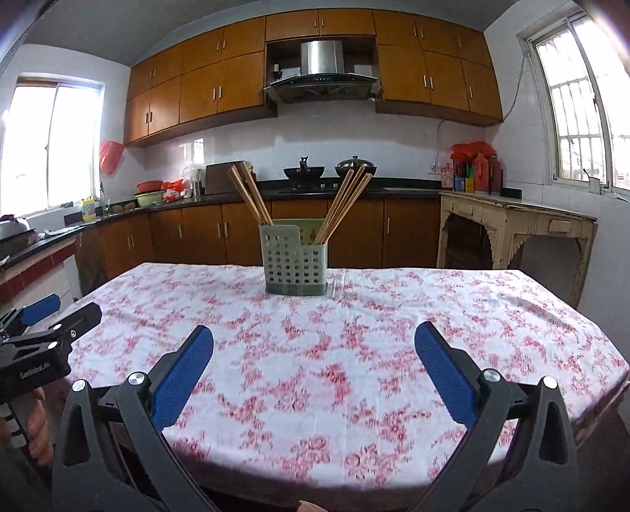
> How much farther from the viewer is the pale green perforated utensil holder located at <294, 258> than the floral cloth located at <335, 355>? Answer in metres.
0.15
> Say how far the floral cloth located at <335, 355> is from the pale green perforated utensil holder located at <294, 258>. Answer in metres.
0.21
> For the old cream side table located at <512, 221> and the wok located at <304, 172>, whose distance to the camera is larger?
wok
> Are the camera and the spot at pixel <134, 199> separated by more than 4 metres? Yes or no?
no
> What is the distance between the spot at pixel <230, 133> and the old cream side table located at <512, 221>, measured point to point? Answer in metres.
2.29
